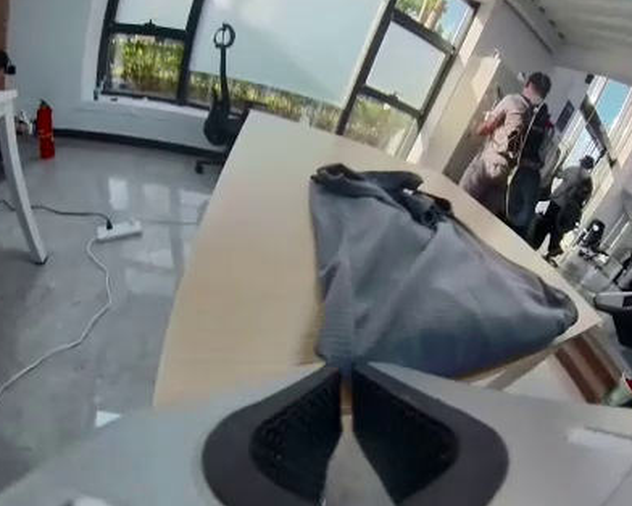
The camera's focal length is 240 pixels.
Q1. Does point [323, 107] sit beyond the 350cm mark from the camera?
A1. no

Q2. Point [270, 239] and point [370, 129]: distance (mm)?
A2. 2735mm

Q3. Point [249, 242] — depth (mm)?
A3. 266mm

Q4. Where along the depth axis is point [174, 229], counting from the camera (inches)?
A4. 52.1in

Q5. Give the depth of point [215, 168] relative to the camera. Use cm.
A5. 208.0cm

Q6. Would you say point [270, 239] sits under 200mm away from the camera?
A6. no

